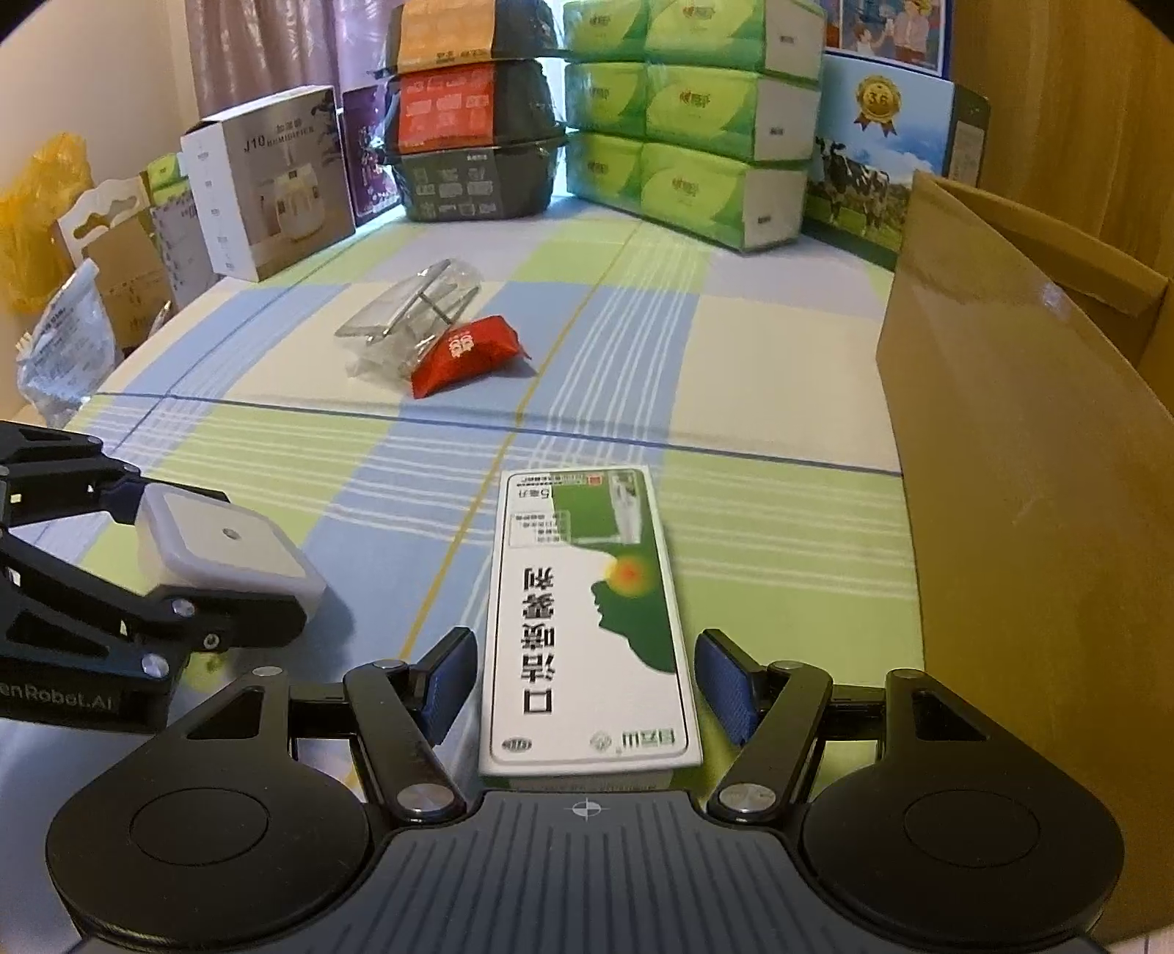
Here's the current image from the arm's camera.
After setting the jaws for the red sachet at pixel x=470, y=349 and then reaching for the carton at pixel x=266, y=170, is the jaw gap too narrow or too wide?
=> too narrow
Turned upside down by a half turn, would the image show the carton at pixel x=266, y=170 in its left half?
=> no
Is the strip of image to the left of the brown cardboard box at pixel x=1033, y=442 narrower than the strip to its right?
=> no
Scanning the photo from its right edge to its left, does the centre come after or before the carton at pixel x=266, y=170?
=> before
Would recording the width of the carton at pixel x=266, y=170 in place of the width of the red sachet at pixel x=470, y=349 underestimate or overestimate the true width of the red sachet at pixel x=470, y=349?
=> overestimate
If this image were projected onto a see-through screen, is the brown cardboard box at pixel x=1033, y=442 on the left or right for viewers on the projector's side?
=> right
